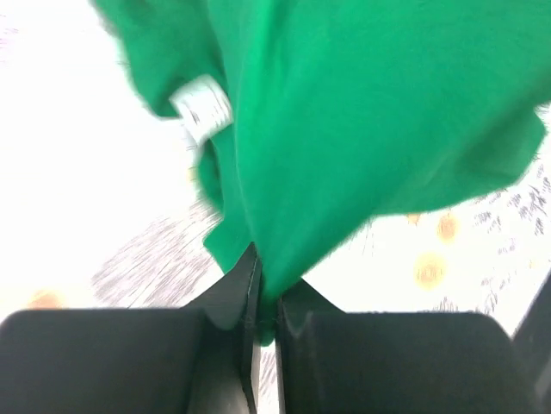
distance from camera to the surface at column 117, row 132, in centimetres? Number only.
26.2
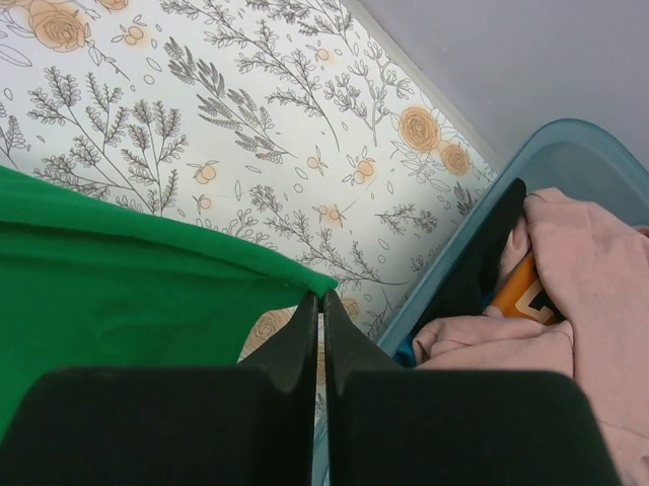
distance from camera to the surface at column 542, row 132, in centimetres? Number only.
26.2
